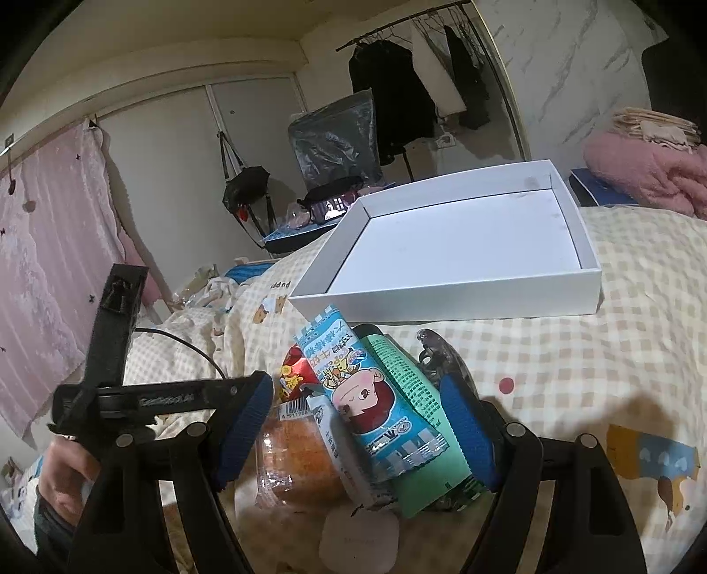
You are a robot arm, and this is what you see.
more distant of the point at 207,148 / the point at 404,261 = The point at 207,148.
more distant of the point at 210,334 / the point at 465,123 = The point at 465,123.
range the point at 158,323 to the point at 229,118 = 134 centimeters.
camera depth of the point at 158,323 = 117 centimeters.
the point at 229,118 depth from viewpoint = 134 centimeters.
